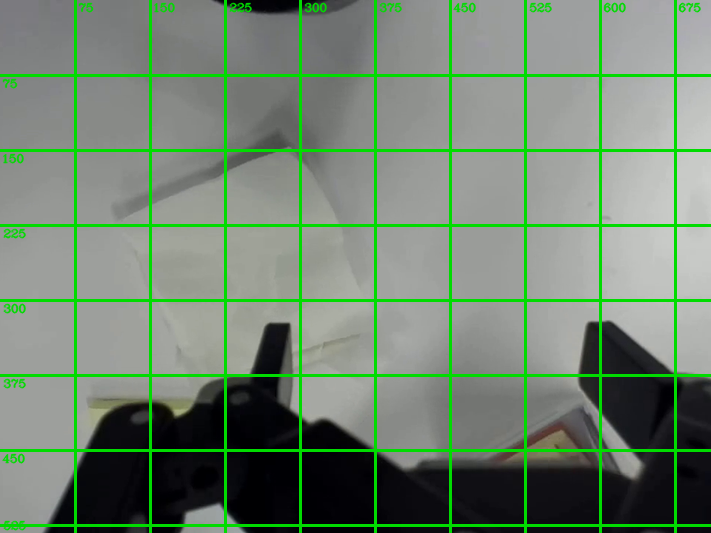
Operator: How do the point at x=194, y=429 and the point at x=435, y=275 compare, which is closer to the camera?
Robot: The point at x=194, y=429.
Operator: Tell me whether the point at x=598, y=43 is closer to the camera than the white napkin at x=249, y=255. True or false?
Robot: True.
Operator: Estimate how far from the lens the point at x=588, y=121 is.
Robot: About 28.9 centimetres.
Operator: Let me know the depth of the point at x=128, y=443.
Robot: About 9.8 centimetres.
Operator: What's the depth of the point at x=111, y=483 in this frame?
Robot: About 8.8 centimetres.
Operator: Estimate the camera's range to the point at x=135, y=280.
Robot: About 34.5 centimetres.
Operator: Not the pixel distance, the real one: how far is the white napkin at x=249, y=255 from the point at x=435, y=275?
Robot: About 11.3 centimetres.
